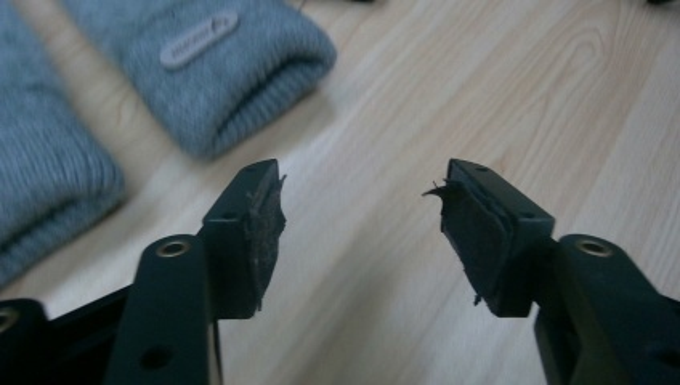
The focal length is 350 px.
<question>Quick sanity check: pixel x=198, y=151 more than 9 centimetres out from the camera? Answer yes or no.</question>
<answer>Yes</answer>
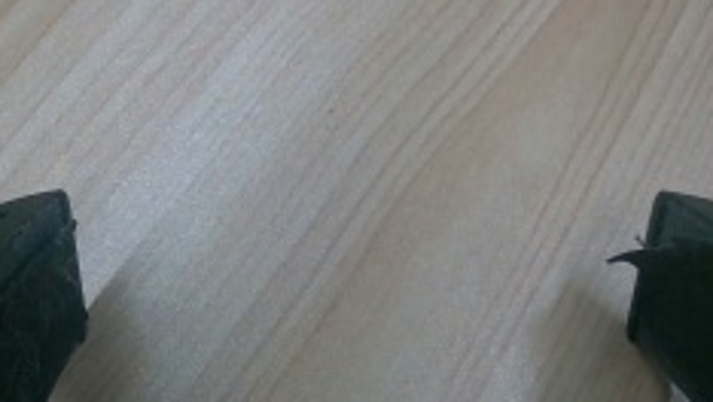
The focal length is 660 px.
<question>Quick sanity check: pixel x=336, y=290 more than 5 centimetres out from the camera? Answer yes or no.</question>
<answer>Yes</answer>
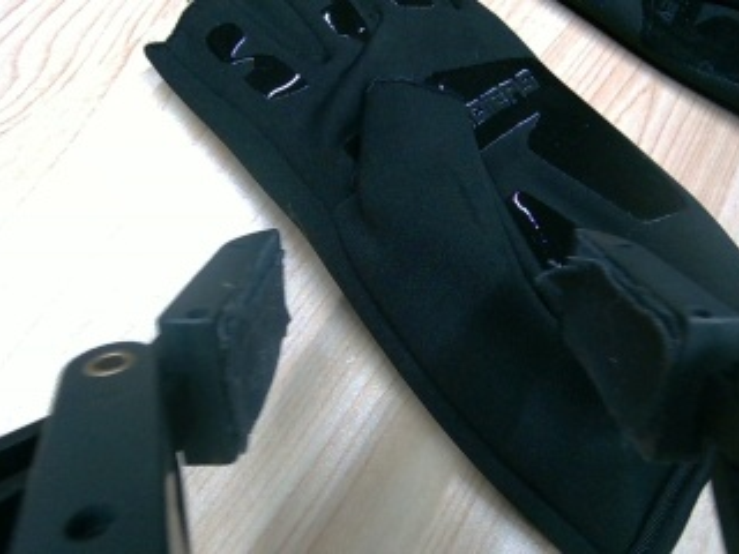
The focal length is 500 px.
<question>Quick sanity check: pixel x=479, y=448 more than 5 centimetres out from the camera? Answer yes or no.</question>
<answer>Yes</answer>
